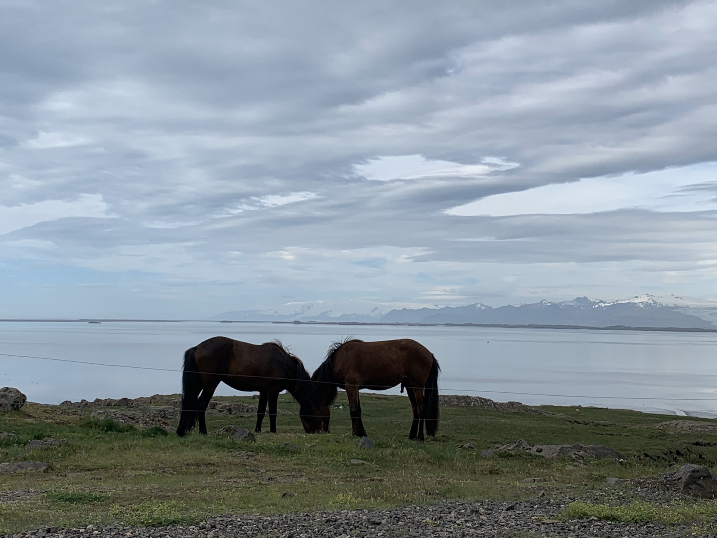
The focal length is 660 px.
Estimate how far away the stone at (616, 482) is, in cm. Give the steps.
Edges: (605, 478), (626, 482)
Real span ~ 31.0 cm
Span in pixels = sqrt((626 - 605)**2 + (482 - 478)**2) = 21 px
Distance = focal length * real span / span in pixels = 660 * 31.0 / 21 = 974.3 cm
